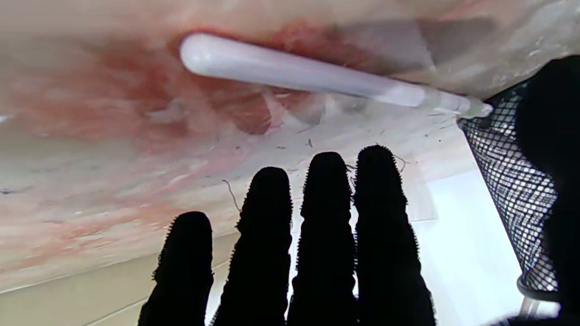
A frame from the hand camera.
How much distance separates the camera from point (503, 263)?
A. 27 centimetres
B. 52 centimetres
B

Estimate the distance from the camera to point (462, 265).
A. 24 centimetres
B. 11 centimetres
C. 51 centimetres
C

I need the actual distance from point (144, 274) to point (507, 294), not the on-screen one.
A. 51 centimetres
B. 81 centimetres
A

